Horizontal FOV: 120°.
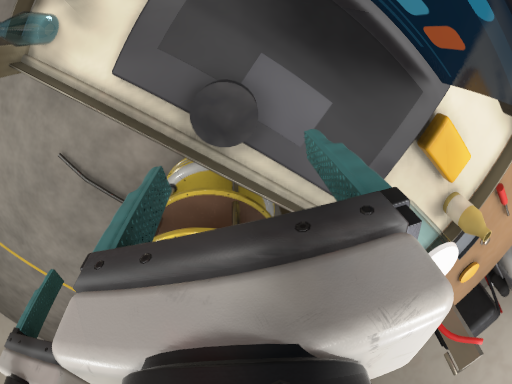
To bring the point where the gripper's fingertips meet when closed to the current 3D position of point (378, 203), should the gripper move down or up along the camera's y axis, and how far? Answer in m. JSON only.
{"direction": "down", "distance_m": 0.027}

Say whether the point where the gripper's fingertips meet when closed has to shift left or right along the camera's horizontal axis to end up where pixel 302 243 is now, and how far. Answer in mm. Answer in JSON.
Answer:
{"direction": "right", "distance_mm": 29}

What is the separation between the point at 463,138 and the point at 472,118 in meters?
0.05

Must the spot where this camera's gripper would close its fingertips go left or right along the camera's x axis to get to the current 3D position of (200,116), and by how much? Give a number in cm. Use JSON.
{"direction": "left", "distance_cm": 5.2}

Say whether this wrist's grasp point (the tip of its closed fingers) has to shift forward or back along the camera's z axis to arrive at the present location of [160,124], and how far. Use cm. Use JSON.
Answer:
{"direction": "forward", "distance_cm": 13.6}

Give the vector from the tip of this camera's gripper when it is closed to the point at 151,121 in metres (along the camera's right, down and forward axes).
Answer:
(-0.132, -0.077, 0.132)

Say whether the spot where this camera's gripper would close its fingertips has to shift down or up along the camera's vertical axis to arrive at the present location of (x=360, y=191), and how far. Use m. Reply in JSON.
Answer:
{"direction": "down", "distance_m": 0.023}

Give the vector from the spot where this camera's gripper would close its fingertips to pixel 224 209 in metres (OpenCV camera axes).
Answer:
(-0.098, 0.087, 0.698)

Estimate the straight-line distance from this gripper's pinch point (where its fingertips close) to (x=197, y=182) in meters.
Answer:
0.94

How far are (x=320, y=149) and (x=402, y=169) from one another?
35.6 centimetres

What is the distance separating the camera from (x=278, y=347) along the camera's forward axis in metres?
0.04

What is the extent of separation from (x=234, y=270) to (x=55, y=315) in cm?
347.1

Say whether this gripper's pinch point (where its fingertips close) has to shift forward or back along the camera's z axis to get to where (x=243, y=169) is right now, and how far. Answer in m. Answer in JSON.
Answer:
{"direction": "forward", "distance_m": 0.183}

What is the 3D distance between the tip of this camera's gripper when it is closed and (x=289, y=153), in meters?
0.18

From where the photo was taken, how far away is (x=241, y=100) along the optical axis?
0.28 meters

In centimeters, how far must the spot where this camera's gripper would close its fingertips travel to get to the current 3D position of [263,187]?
20.0

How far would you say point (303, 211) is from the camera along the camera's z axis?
0.08 m

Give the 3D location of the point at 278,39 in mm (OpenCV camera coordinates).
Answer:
(29, -193, 268)

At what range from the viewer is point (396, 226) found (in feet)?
0.20

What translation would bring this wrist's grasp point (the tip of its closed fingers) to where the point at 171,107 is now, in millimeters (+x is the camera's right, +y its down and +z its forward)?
(-105, -98, 138)
